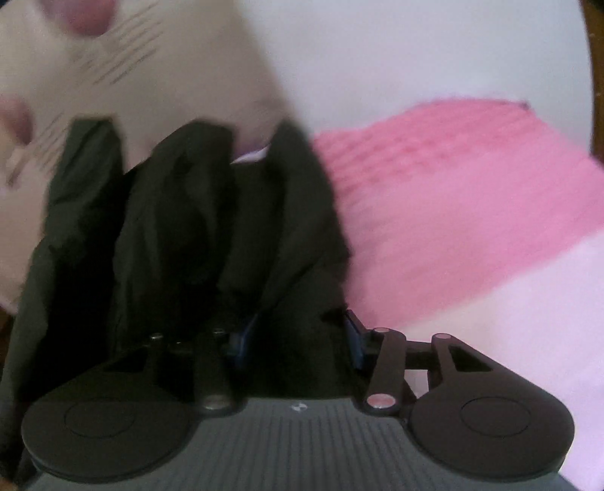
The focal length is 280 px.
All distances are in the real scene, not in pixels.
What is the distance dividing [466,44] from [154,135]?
414 mm

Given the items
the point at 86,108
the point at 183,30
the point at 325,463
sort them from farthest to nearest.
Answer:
the point at 86,108 → the point at 183,30 → the point at 325,463

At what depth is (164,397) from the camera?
54mm

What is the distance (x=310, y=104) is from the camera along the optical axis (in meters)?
0.306

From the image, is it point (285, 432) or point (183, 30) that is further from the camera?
point (183, 30)

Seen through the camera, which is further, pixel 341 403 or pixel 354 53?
pixel 354 53

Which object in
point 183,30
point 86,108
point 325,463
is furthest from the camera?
point 86,108

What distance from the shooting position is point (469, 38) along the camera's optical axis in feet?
0.681

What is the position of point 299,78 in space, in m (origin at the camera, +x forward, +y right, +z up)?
(0.285, 0.005, 0.198)

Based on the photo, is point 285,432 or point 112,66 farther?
point 112,66

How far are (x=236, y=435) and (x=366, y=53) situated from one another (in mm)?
342

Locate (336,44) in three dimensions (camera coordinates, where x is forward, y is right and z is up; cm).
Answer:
(25.1, 4.5, 22.8)

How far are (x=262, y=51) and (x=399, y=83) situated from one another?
0.160 metres

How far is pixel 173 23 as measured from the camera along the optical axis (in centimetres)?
22.0

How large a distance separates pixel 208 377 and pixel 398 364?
0.169ft

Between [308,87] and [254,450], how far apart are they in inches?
13.33

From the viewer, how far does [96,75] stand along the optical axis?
9.65 inches

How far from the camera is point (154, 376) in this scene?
61mm

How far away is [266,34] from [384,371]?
1.086 ft

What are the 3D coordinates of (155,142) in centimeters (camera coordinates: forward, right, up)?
(33.8, -19.5, 14.8)

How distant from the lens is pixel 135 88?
0.272 metres

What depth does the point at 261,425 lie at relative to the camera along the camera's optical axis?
50 mm

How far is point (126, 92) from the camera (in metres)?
0.275
